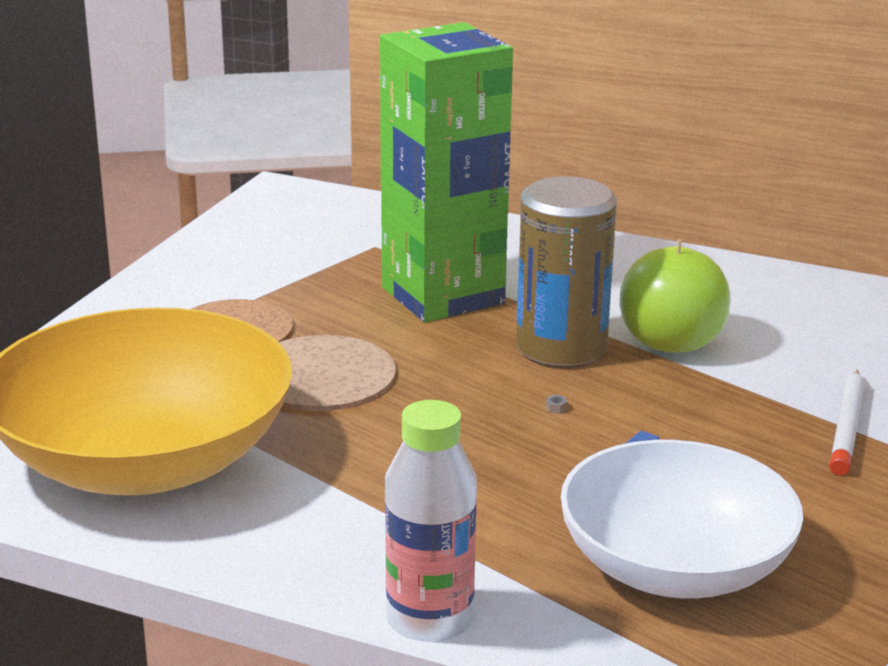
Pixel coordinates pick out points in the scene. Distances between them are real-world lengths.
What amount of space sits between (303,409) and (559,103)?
1.918 ft

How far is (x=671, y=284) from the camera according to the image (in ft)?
3.62

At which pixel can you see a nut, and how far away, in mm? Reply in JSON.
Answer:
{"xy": [556, 404], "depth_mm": 1064}

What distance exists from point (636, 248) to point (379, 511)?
43.9 cm

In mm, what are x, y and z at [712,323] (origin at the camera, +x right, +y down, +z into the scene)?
(188, -7, 1113)

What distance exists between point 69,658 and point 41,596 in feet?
0.34

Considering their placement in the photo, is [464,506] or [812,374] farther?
[812,374]

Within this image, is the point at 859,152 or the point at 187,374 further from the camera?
the point at 859,152

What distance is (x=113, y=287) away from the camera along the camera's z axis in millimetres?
1233

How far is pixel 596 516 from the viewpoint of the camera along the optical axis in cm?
93.4

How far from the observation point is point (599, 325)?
1.12 metres

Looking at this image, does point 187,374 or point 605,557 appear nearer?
point 605,557

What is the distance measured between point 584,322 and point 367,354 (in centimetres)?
15.6

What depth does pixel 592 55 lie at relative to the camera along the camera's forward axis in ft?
4.94

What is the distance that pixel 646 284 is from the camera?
1111mm

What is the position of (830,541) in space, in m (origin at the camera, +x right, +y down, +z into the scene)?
(0.228, 0.123, 0.937)

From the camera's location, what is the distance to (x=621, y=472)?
37.59 inches

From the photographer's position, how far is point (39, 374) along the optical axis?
1034 millimetres

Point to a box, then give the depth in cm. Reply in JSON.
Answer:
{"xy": [445, 168], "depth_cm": 113.5}
